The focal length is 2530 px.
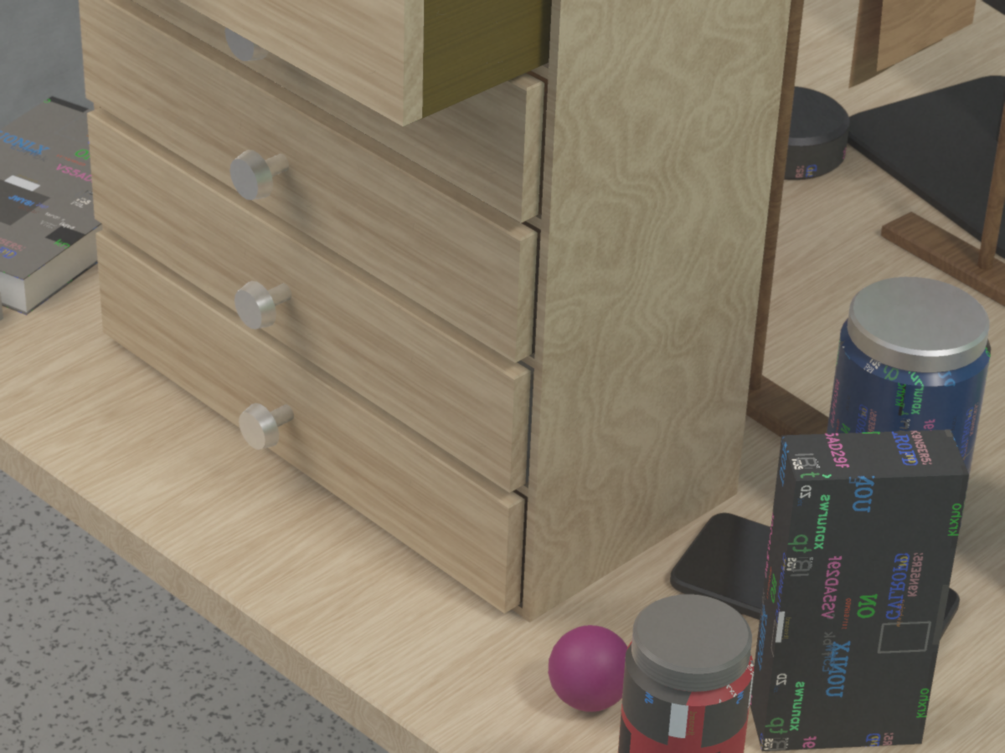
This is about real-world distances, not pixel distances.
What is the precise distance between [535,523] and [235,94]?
29.0 centimetres

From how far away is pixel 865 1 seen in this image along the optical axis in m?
1.49

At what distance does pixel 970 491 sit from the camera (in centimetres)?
153.0

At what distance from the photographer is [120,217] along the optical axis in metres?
1.55

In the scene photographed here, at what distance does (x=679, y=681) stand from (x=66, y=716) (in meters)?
1.15

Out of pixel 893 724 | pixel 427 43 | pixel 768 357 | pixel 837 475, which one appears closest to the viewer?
pixel 427 43

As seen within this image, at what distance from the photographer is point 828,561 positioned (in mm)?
1267

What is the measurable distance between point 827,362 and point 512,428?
1.191 feet

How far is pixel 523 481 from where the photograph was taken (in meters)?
1.37

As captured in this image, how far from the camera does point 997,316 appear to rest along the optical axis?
1686 mm

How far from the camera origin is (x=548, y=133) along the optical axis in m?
1.24

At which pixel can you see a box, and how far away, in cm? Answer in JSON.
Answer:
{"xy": [856, 587], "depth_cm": 127.9}

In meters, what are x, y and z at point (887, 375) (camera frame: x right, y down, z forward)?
(0.212, -0.001, 1.399)

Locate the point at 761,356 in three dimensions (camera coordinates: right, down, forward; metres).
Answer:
(0.161, -0.013, 1.574)

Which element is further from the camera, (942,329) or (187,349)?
(187,349)

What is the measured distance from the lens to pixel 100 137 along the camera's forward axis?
1531 millimetres

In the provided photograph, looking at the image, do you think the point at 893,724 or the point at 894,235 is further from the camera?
the point at 894,235

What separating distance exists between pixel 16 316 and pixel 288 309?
276mm
